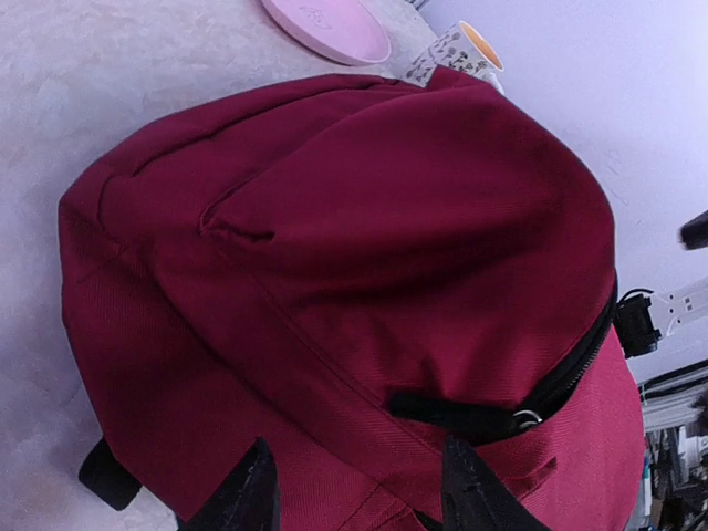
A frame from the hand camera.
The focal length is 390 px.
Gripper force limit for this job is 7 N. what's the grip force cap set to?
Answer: 7 N
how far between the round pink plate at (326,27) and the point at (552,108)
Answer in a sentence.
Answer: From the round pink plate at (326,27) to the point at (552,108) it is 49.5 cm.
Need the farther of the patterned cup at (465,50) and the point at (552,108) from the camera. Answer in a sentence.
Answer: Out of the patterned cup at (465,50) and the point at (552,108), the one further from the camera is the point at (552,108).
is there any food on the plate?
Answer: no, none visible
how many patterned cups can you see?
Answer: just one
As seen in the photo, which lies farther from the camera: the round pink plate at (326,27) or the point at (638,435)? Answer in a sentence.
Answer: Of the round pink plate at (326,27) and the point at (638,435), the one sitting further away is the round pink plate at (326,27).
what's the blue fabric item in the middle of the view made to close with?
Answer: The big fabric item is dark red, not blue, and it has a zipper.
